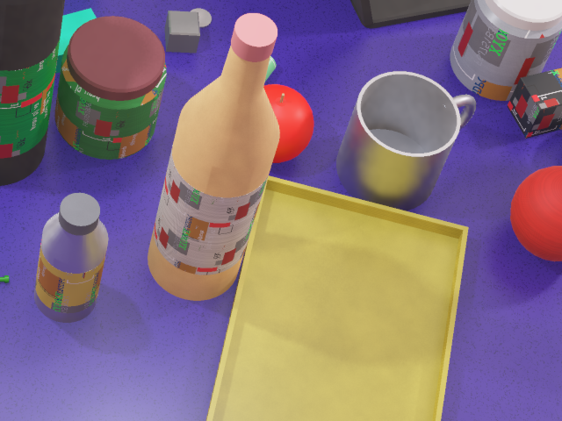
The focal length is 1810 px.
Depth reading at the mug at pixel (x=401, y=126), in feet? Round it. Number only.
5
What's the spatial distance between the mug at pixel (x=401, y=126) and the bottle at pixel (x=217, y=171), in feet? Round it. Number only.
1
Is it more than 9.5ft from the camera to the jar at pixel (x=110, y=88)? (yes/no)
No.
